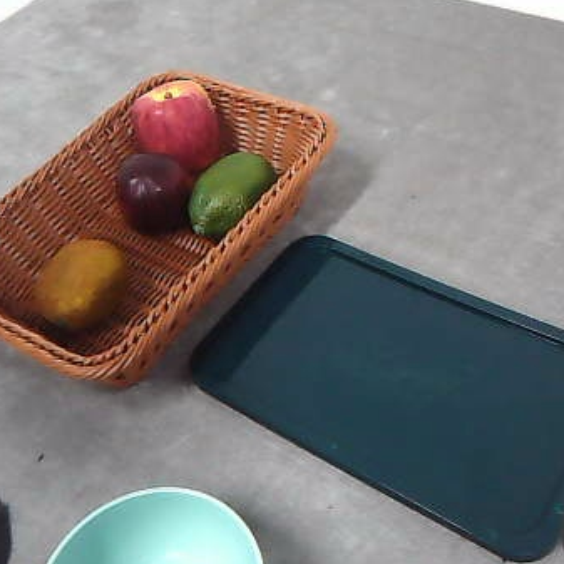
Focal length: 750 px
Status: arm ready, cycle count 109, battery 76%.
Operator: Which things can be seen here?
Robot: A wicker basket, four pieces of fruit, a dark tray and a turquoise bowl.
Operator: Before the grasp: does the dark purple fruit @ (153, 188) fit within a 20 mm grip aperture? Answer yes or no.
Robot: no
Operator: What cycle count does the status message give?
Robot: 109 cycles
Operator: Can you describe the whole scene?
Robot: A brown wicker basket on a grey surface holds four fruit-like items: a red one, a dark purple one, a green one and a yellowish-brown one. An empty dark teal tray lies next to it. Part of a pale turquoise bowl shows at the bottom edge of the photo.
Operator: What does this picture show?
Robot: A woven basket of fruit sits on a grey surface beside a dark tray, with part of a light turquoise bowl in view.
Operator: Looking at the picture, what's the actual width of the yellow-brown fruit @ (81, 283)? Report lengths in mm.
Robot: 58 mm
